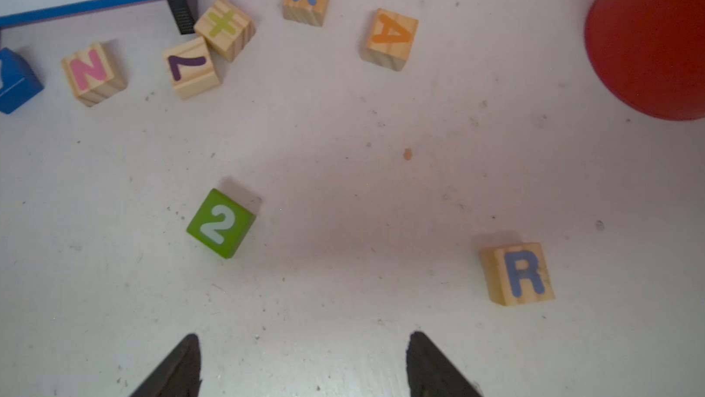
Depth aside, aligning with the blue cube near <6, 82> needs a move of 21 centimeters left and 6 centimeters up.
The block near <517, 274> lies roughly 14 centimeters from the fingertips.
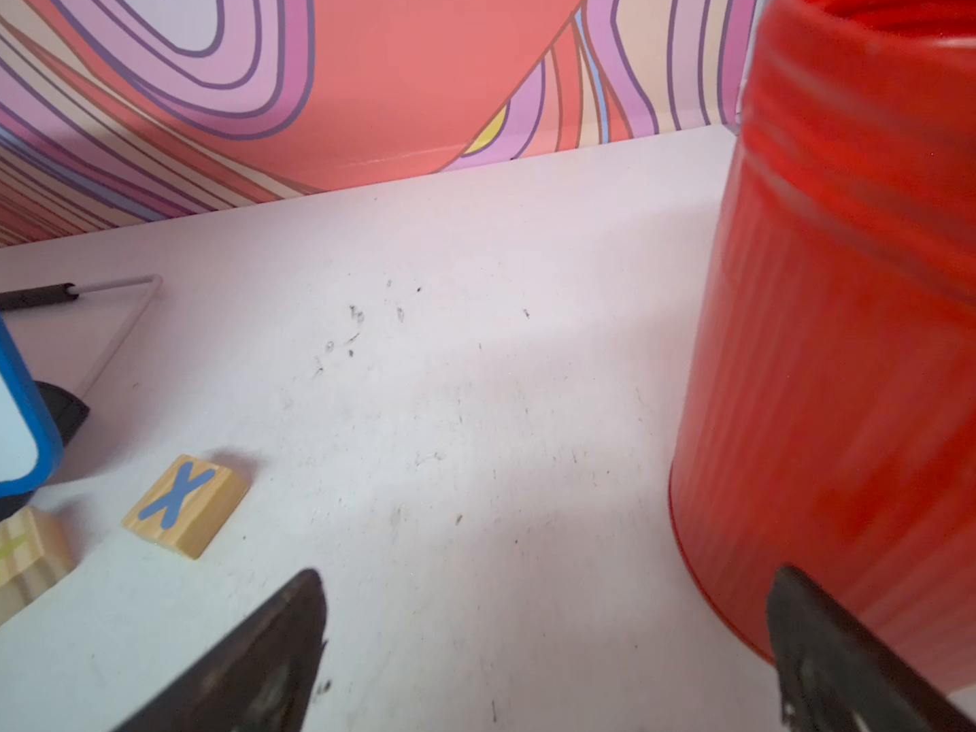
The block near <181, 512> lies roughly 17 centimeters from the fingertips.
